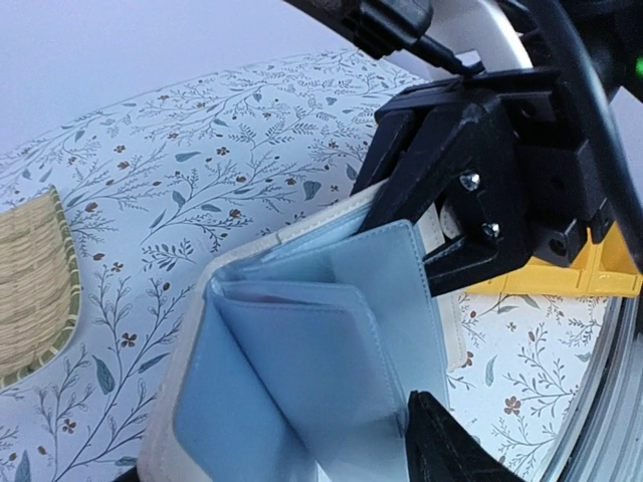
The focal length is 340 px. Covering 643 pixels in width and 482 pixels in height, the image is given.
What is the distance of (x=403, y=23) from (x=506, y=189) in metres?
0.062

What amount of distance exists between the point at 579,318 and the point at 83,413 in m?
0.482

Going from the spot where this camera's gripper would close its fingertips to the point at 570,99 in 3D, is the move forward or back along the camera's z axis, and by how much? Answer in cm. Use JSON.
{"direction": "back", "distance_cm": 2.0}

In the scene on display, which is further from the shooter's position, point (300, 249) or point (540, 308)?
point (540, 308)

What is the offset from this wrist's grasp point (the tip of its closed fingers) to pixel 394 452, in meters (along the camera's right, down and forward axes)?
(0.024, 0.019, 0.001)

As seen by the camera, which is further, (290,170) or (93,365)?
(290,170)

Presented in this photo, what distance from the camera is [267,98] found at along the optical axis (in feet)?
1.663

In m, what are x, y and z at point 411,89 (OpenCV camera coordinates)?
(0.043, -0.067, 0.143)

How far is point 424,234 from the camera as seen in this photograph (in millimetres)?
115

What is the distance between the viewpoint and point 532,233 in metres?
0.108

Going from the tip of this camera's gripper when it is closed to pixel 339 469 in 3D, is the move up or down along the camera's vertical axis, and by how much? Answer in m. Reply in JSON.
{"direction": "down", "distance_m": 0.037}

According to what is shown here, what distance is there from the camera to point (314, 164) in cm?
40.7

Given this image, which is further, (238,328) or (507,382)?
(507,382)

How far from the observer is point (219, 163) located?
1.271 ft

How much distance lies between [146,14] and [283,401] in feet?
1.815

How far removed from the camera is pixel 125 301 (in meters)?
0.256

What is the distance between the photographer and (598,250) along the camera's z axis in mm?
278

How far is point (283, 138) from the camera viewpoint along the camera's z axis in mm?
436

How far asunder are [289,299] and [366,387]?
0.033 m

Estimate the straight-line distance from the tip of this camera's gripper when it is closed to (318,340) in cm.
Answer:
2.4

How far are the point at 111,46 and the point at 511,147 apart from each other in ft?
1.790

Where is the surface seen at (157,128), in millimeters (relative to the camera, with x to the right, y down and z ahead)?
(-224, -150, 425)

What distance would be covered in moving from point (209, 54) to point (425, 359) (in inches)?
23.64

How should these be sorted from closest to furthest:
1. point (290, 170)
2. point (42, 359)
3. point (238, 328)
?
point (238, 328), point (42, 359), point (290, 170)

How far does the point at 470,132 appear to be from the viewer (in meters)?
0.091

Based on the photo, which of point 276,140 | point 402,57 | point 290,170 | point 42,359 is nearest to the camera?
point 42,359

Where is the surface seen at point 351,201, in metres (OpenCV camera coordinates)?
(0.011, -0.012, 0.113)
